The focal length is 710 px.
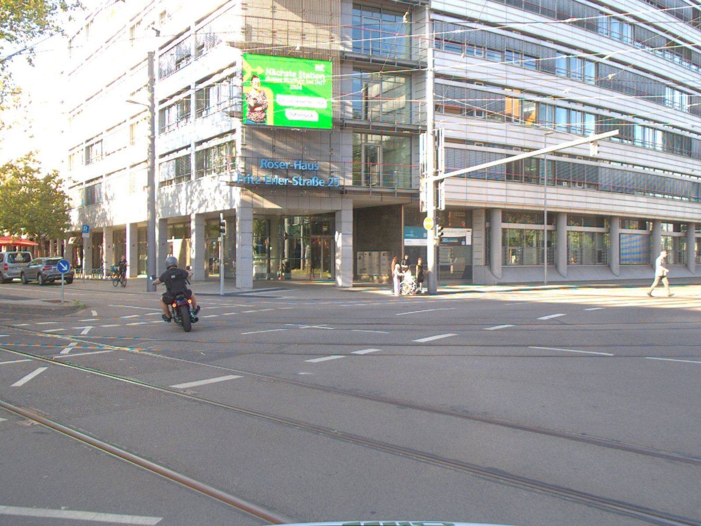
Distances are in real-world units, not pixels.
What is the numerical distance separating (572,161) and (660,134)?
11.9 meters

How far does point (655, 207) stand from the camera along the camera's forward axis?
50626 mm

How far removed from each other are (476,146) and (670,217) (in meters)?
21.4

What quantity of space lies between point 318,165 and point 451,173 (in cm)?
701

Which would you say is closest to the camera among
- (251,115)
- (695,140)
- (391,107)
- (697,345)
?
(697,345)

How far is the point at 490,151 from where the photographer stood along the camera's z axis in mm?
40146

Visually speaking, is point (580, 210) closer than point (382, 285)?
No

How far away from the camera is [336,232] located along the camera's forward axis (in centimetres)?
3743

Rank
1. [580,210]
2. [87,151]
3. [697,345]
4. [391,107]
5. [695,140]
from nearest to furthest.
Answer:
[697,345], [391,107], [580,210], [695,140], [87,151]

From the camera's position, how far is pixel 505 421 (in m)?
6.42

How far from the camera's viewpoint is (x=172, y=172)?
143 ft

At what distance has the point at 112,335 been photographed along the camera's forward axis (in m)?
13.5

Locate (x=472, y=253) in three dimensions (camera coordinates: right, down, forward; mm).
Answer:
(7245, -547, 42093)

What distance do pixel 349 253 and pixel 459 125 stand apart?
9.20 metres

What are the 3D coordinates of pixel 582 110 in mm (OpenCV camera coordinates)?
(14967, -9336, 45264)

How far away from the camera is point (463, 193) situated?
39.1 m

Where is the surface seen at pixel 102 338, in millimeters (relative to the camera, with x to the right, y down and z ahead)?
(-4678, 1355, 13450)

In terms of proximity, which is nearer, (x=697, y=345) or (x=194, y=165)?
(x=697, y=345)

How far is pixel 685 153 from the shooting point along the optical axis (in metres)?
54.4

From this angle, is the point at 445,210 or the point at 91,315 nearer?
the point at 91,315

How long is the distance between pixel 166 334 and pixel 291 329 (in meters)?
2.47

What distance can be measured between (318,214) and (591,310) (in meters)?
24.7

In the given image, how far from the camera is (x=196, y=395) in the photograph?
754cm
